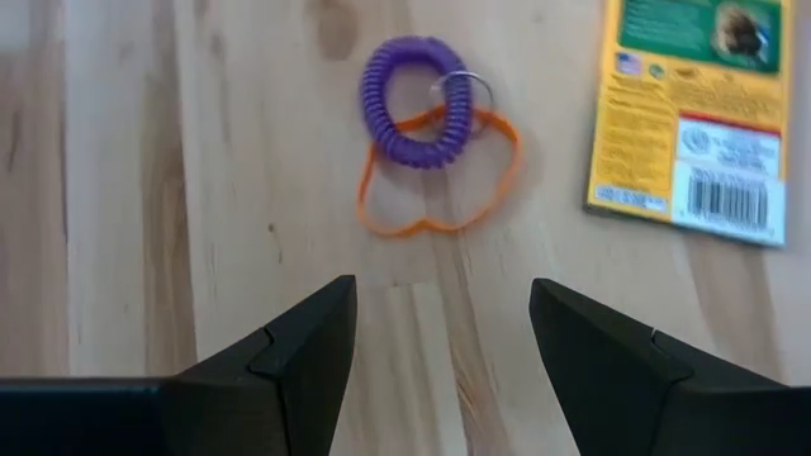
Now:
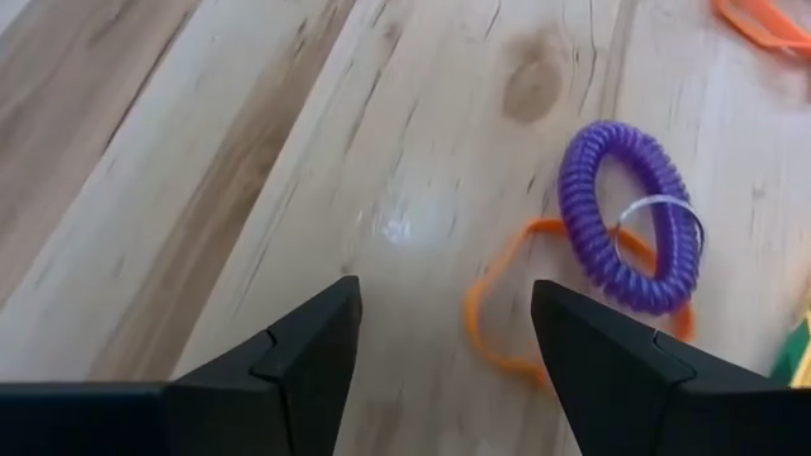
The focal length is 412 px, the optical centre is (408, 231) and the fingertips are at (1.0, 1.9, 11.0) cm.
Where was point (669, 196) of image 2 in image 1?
[450, 72]
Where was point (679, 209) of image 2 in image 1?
[457, 77]
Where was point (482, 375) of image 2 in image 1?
[391, 245]
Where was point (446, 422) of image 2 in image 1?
[385, 284]
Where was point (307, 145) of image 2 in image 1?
[200, 163]
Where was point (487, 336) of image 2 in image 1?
[383, 223]
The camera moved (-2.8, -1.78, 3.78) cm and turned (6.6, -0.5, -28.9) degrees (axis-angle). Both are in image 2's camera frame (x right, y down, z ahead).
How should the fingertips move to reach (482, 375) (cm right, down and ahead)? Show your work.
Match in image 1: (391, 245)
Lens distortion: small
With the camera's turn undone = (391, 245) rotated by (-6.6, 0.5, 28.9) degrees = (378, 282)
Parallax in x = 378 − 482 = -104 px
Pixels from centre = 378 − 408 = -30 px
Depth = (focal length × move right − pixels from centre × move ahead) / parallax = (412 × (-2.8) − (-30) × 3.78) / (-104) = (-1153.6 − (-113.4)) / (-104) = -1040.2 / (-104) = 10.0 cm
Right of the camera = (x − centre x) × depth / focal length = (482 − 408) × 10.0 / 412 = 1.8 cm
Down from the camera = (y − centre y) × depth / focal length = (375 − 231) × 10.0 / 412 = 3.5 cm
Offset = (right, down, depth) − fingertips = (1.8, 3.5, 10.0) − (1.0, 1.9, 11.0) = (0.8, 1.6, -1.0) cm
Between the fingers? maybe
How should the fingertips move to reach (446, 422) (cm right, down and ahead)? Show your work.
Match in image 1: (385, 284)
Lens distortion: small
With the camera's turn undone = (385, 284) rotated by (-6.6, 0.5, 28.9) degrees = (353, 314)
Parallax in y = 314 − 422 = -108 px
Pixels from centre = 314 − 231 = 83 px
Depth = (focal length × move down − pixels from centre × move ahead) / parallax = (412 × (-1.78) − 83 × 3.78) / (-108) = (-733.36 − 313.74) / (-108) = -1047.1 / (-108) = 9.7 cm
Right of the camera = (x − centre x) × depth / focal length = (446 − 408) × 9.7 / 412 = 0.9 cm
Down from the camera = (y − centre y) × depth / focal length = (422 − 231) × 9.7 / 412 = 4.5 cm
Offset = (right, down, depth) − fingertips = (0.9, 4.5, 9.7) − (1.0, 1.9, 11.0) = (-0.1, 2.6, -1.3) cm
Between the fingers? no
